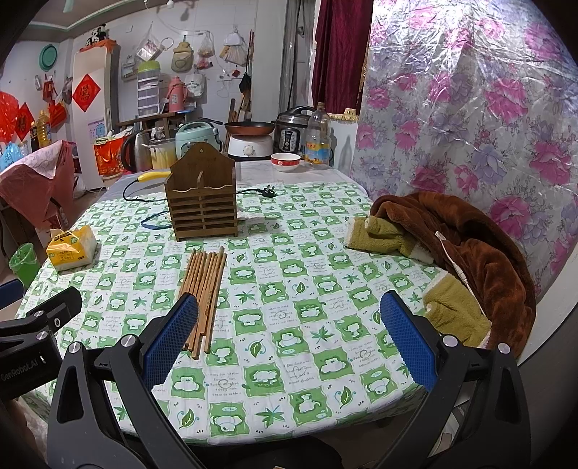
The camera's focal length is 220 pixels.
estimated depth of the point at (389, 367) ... 235 mm
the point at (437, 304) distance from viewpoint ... 270 mm
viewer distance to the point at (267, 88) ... 2013 mm
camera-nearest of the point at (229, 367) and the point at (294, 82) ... The point at (229, 367)
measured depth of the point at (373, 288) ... 362 mm
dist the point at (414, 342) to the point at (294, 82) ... 2578 mm
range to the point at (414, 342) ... 73 mm
